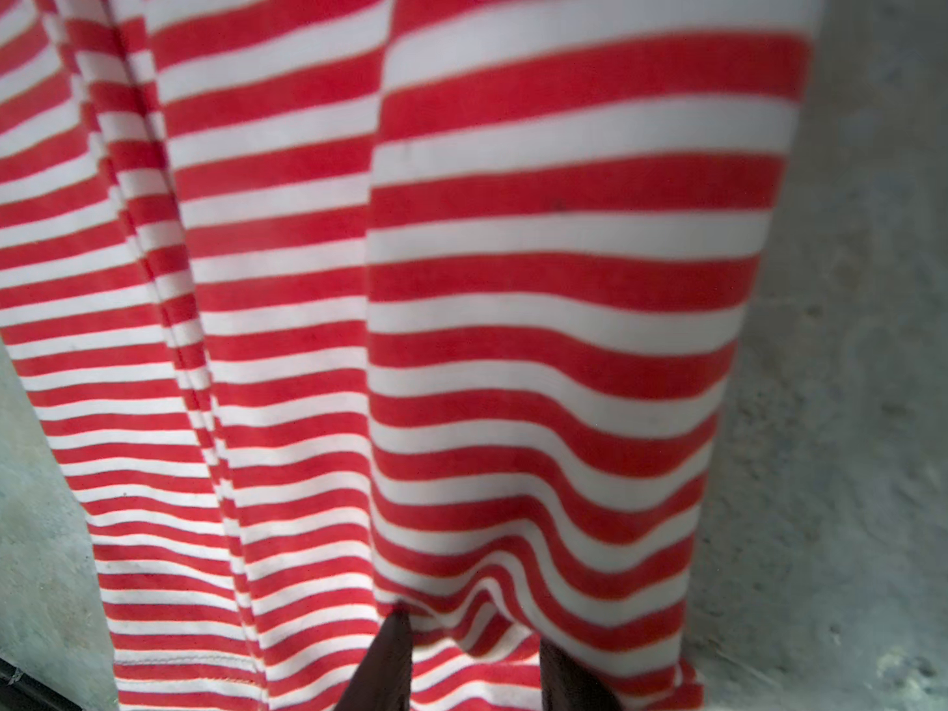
- to reach the striped cloth at (363, 248) do the jaws go right?
- no
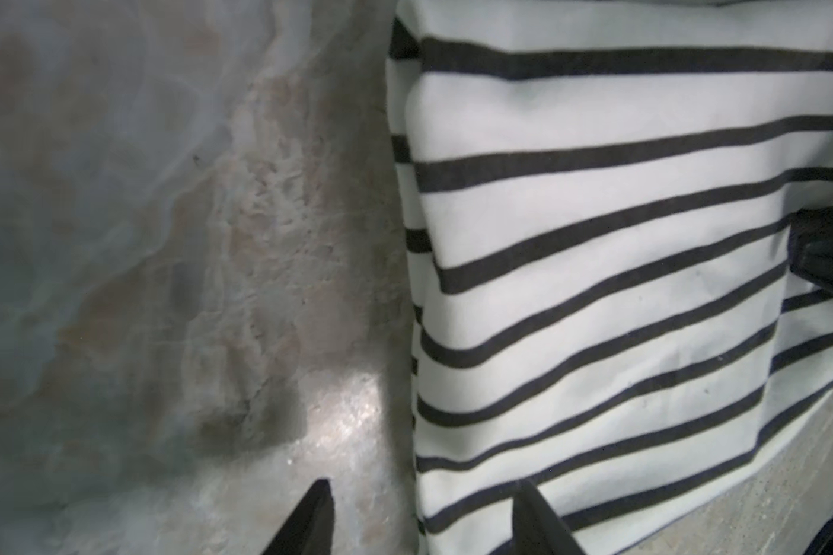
- to reach the striped cloth at (615, 139) do the jaws go right?
- yes
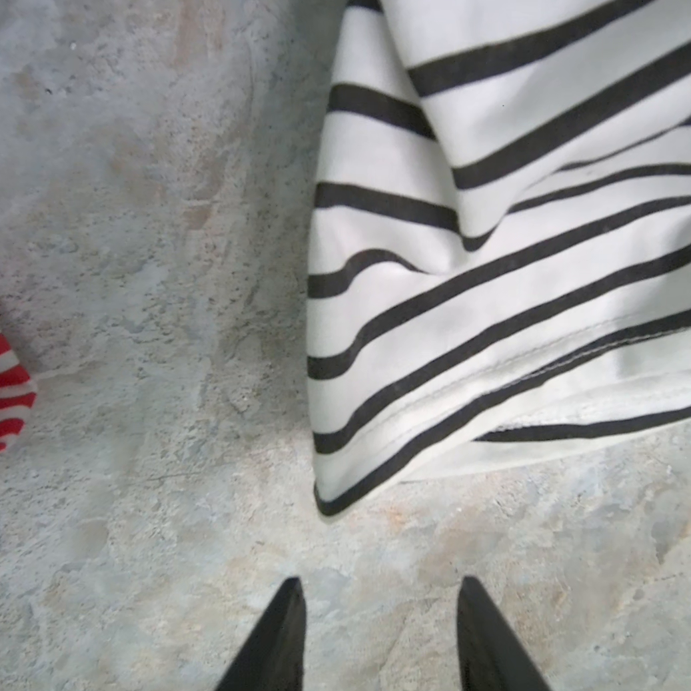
- to reach the striped cloth at (670, 162) do the jaws go right?
- yes
